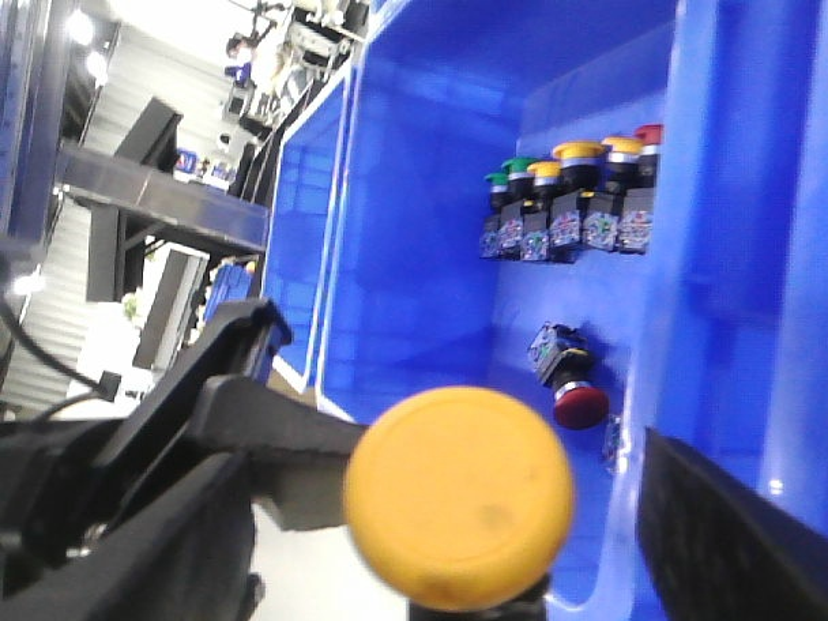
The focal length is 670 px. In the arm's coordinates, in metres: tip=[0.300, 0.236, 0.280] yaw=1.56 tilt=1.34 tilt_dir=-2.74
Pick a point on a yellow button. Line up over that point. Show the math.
Yellow button: pixel (460, 496)
Where the gripper would land: (448, 495)
Offset right in the picture ≈ 0.002 m
Offset up in the picture ≈ -0.002 m
Picture right, in the arm's axes = (cos(yaw), sin(yaw)) = (cos(1.56), sin(1.56)) = (0.011, 1.000)
Picture up, in the arm's axes = (-sin(yaw), cos(yaw)) = (-1.000, 0.011)
Move = offset right * picture right + offset up * picture up = 0.002 * (0.011, 1.000) + (-0.002) * (-1.000, 0.011) = (0.002, 0.002) m
Goal = tip + move = (0.300, 0.236) + (0.002, 0.002) = (0.302, 0.238) m
Length of the move = sqrt(0.002^2 + 0.002^2) = 0.003 m
Lined up before moving (within 0.02 m)? 0.003 < 0.02, so yes
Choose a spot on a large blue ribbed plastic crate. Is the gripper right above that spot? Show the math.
Large blue ribbed plastic crate: pixel (727, 334)
Where the gripper would land: (448, 495)
Offset right in the picture ≈ 0.002 m
Offset up in the picture ≈ 0.075 m
Picture right, in the arm's axes = (cos(yaw), sin(yaw)) = (cos(1.56), sin(1.56)) = (0.011, 1.000)
Picture up, in the arm's axes = (-sin(yaw), cos(yaw)) = (-1.000, 0.011)
Move = offset right * picture right + offset up * picture up = 0.002 * (0.011, 1.000) + 0.075 * (-1.000, 0.011) = (-0.075, 0.003) m
Goal = tip + move = (0.300, 0.236) + (-0.075, 0.003) = (0.225, 0.239) m
Length of the move = sqrt((-0.075)^2 + 0.003^2) = 0.075 m
Lined up (within 0.02 m)? 0.075 >= 0.02, so no
